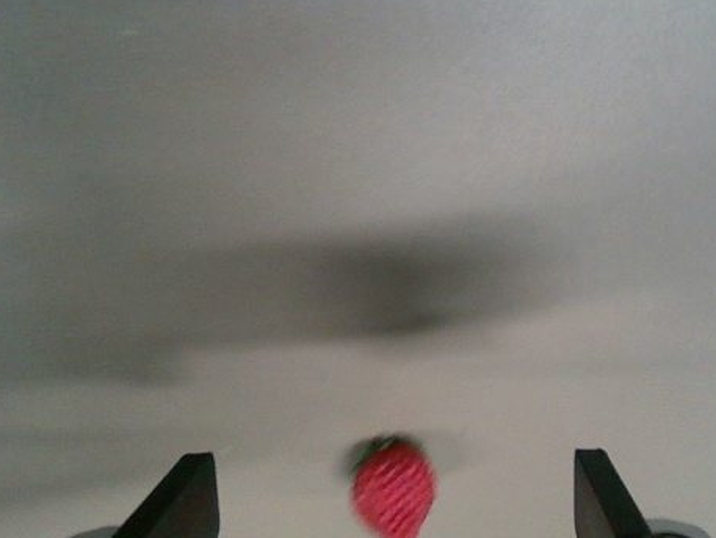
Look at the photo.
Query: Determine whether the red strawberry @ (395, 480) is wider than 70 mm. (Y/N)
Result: N.
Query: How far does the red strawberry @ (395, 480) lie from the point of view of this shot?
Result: 22 cm.
